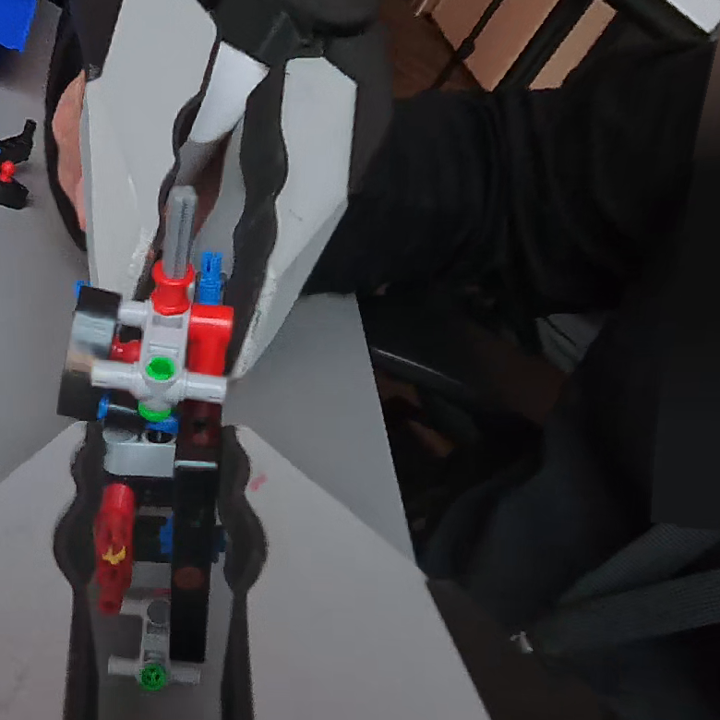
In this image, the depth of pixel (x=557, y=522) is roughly 0.345 metres.
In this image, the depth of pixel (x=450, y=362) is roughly 0.507 metres.
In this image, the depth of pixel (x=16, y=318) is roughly 0.258 metres.
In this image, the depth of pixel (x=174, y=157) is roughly 0.183 metres.
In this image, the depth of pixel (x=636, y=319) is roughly 0.378 metres.
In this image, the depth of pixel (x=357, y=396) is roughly 0.367 metres.
